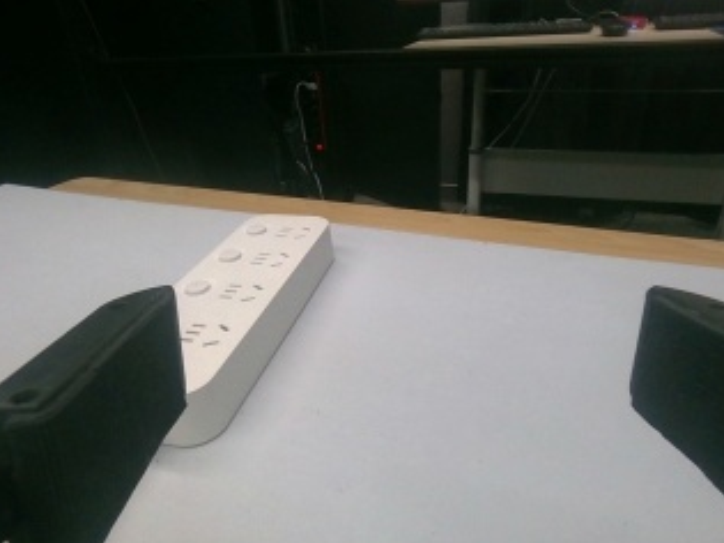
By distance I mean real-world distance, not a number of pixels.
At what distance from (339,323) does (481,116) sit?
1.553 meters

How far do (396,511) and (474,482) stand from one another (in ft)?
0.115

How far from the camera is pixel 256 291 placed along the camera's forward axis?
11.46 inches

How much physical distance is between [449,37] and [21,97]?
106.7cm

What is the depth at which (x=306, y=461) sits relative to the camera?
0.715 feet

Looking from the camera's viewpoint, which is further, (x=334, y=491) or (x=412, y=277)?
(x=412, y=277)

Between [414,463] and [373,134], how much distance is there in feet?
6.644

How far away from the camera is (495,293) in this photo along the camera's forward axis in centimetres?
33.6

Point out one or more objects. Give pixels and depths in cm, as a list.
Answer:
- strip [244, 304]: 27.9 cm

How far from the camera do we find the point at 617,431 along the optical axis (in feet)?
0.740

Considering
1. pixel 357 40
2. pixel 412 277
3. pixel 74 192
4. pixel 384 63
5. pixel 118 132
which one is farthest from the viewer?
pixel 357 40

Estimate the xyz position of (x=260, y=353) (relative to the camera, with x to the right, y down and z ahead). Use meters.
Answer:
(-0.055, 0.044, 0.270)

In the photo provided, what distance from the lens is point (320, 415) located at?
24.2 centimetres

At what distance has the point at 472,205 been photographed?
1.843 meters

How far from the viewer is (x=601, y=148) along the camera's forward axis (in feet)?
6.651

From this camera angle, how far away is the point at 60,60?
1181mm

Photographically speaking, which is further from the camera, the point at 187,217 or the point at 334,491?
the point at 187,217

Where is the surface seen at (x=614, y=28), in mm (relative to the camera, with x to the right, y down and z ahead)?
(589, -566, 1173)
